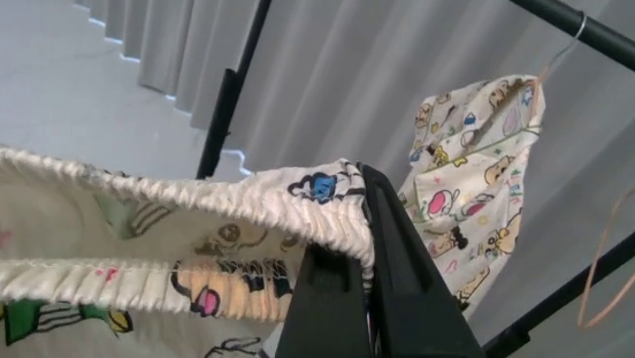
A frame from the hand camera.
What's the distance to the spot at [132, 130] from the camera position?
64.9 inches

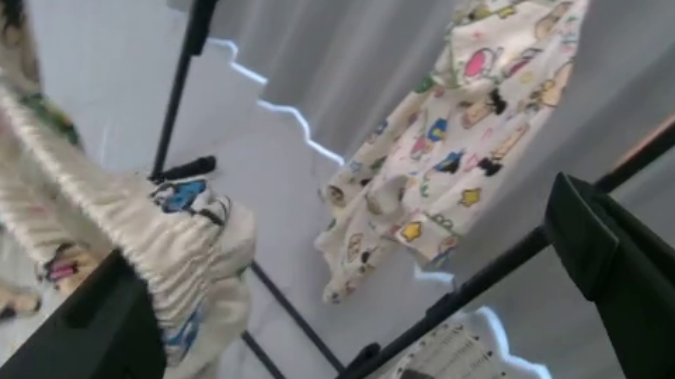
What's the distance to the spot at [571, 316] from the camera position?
49.2 inches

